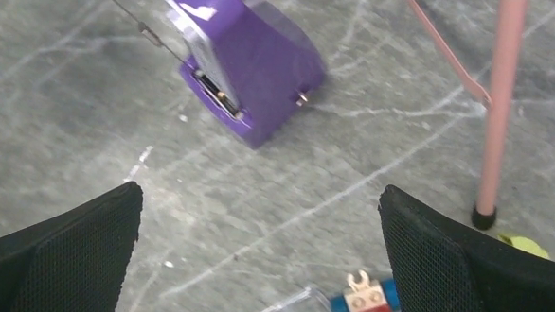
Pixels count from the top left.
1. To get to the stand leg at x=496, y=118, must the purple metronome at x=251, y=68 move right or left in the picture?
right
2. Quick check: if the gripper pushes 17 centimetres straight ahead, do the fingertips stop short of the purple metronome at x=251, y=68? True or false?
false
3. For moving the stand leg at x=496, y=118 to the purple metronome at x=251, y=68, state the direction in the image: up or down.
up
